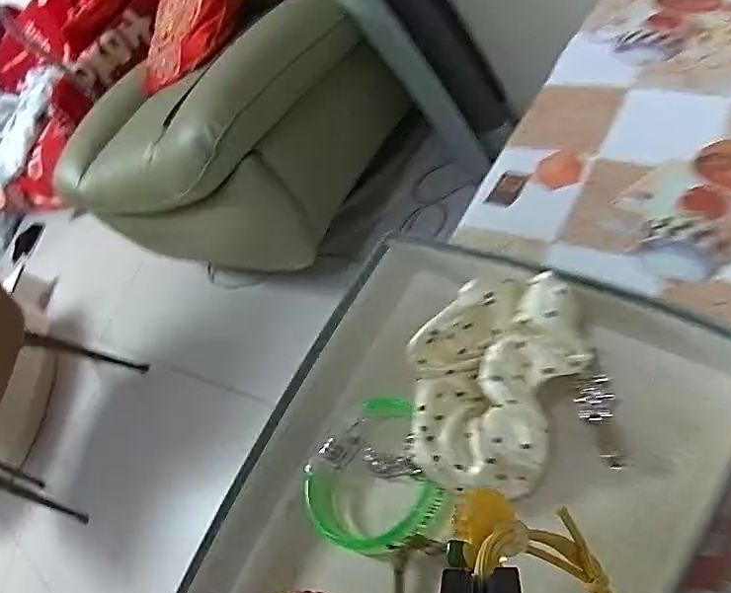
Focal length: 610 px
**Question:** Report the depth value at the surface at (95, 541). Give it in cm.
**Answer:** around 138.9 centimetres

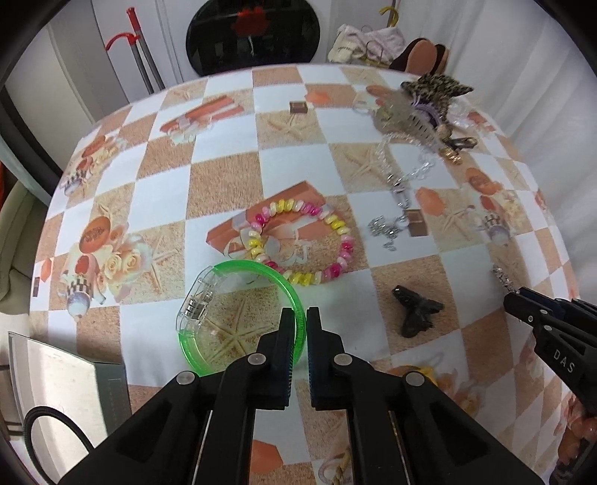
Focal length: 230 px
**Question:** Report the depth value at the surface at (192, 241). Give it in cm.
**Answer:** around 16.2 centimetres

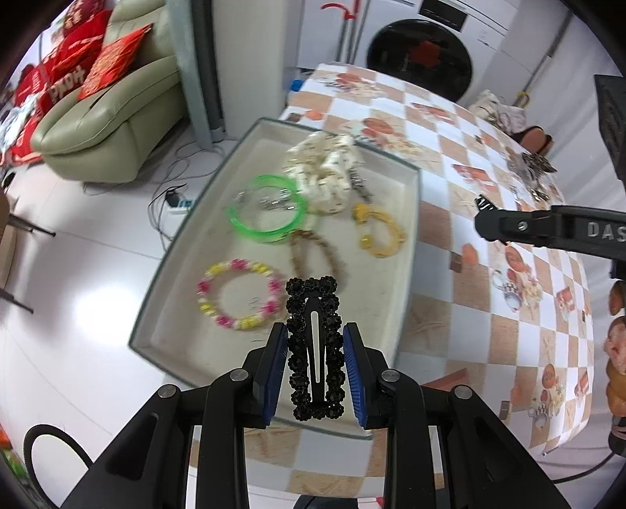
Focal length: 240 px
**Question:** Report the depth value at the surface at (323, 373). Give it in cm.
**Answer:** around 11.5 centimetres

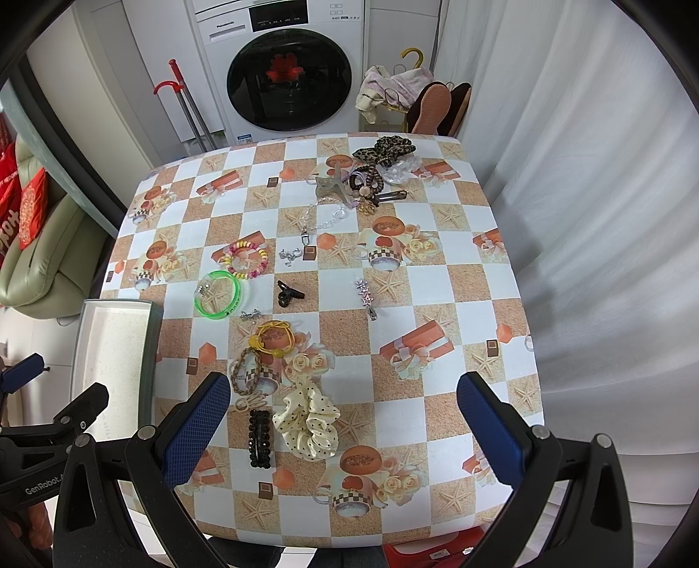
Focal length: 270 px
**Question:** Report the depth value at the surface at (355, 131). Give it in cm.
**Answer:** around 106.3 centimetres

